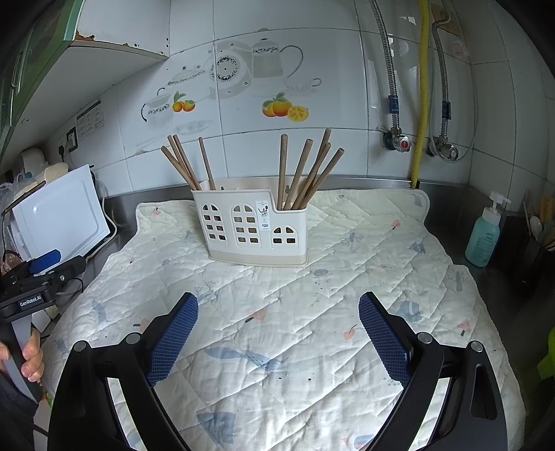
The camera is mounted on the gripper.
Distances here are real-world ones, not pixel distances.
the spot at <367, 81> distance from the spot at <149, 93> ... 53.5 centimetres.
the spot at <325, 91> vs the spot at <100, 171> farther ... The spot at <100, 171>.
camera range to the spot at <336, 340> ... 23.6 centimetres.
the spot at <149, 93> z distance from camera ... 39.3 centimetres.
